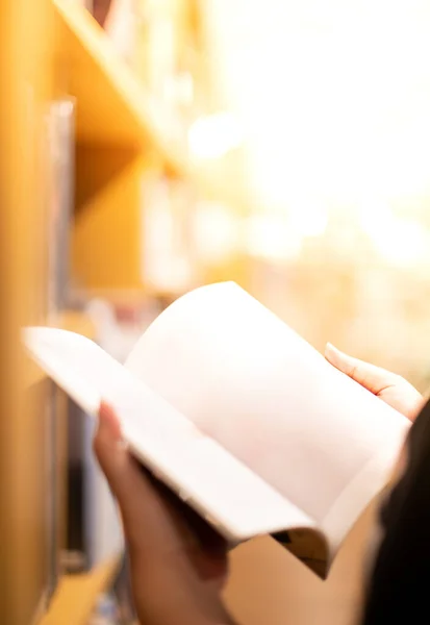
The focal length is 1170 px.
**Question:** How far is the open book located at (239,420) from me, looking through this camera?
**Answer:** It's 28.7 in away.

